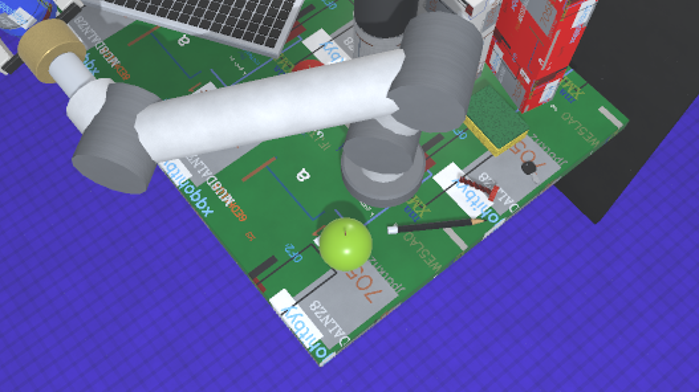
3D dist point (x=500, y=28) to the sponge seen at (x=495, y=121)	0.13 m
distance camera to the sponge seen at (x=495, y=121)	1.13 m
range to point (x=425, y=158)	1.10 m
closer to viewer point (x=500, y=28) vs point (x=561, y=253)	point (x=500, y=28)
